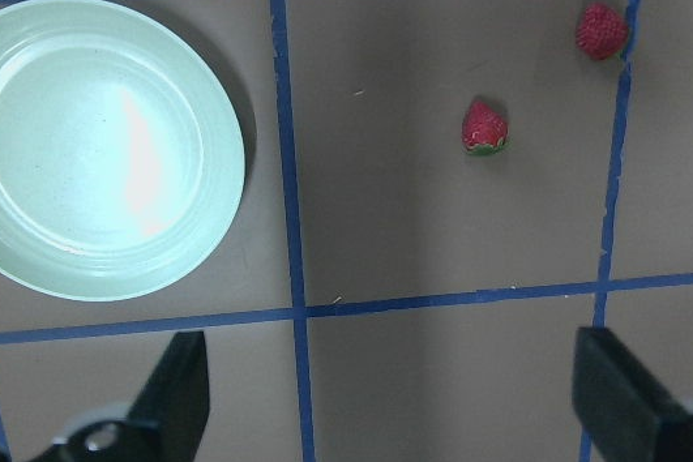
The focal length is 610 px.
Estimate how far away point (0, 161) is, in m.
0.401
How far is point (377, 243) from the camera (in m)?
0.454
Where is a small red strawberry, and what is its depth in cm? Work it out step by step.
Location: (603, 29)
Opposite edges: (581, 20), (622, 47)
Span in pixels = sqrt((622 - 581)**2 + (47 - 20)**2) = 49 px
Actual span ~ 3.2 cm
Distance from the camera = focal length * actual span / span in pixels = 610 * 3.2 / 49 = 39.8 cm
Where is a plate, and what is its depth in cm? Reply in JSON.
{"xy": [81, 140], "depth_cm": 40.5}
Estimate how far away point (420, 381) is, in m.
0.496
